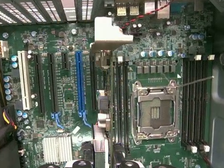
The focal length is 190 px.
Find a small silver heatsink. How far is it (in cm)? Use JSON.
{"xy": [56, 149], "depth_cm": 29.7}
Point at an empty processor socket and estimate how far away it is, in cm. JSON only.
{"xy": [154, 112], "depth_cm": 29.8}
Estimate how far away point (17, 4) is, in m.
0.19
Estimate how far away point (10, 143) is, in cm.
25.8
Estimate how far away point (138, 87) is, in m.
0.29
